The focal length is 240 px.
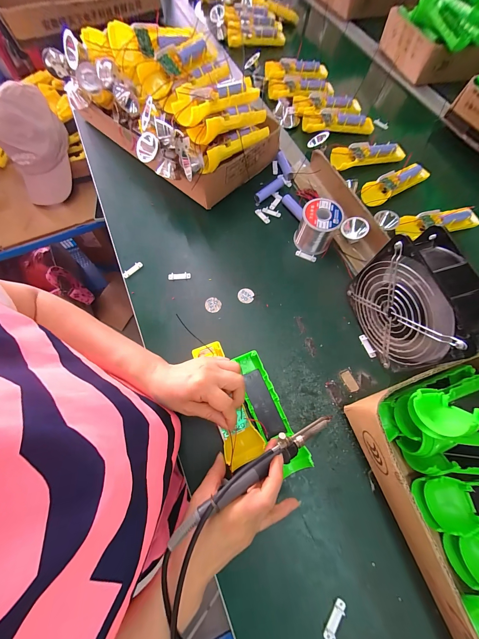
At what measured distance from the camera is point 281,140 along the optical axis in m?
0.58

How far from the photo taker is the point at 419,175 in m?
0.50

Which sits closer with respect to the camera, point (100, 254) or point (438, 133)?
point (438, 133)

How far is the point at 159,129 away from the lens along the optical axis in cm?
36.2

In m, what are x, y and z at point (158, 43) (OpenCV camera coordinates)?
(-0.143, -0.486, 0.427)

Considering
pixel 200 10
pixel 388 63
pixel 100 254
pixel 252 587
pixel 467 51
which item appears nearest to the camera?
pixel 252 587

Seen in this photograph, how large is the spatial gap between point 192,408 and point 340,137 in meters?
0.63

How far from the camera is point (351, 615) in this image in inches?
10.43

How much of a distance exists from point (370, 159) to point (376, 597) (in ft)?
2.33

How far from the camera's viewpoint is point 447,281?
0.25 meters

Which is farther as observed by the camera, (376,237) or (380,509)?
(376,237)

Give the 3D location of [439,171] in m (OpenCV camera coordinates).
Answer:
(0.518, -0.382, 0.628)

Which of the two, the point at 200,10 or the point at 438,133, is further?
the point at 200,10

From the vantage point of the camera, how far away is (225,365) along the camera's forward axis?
300 millimetres

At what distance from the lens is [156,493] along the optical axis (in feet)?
0.69

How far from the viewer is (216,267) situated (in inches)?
17.00

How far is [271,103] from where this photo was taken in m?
0.60

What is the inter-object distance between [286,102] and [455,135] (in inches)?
16.24

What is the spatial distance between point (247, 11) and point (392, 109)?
533 millimetres

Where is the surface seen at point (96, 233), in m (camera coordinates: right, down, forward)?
(-0.628, -0.380, 1.067)

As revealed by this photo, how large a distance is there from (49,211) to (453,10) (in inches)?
44.17

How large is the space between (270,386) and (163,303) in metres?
0.21

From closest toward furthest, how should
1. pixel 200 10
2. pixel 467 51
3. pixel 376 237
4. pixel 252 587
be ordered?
pixel 252 587 → pixel 376 237 → pixel 467 51 → pixel 200 10
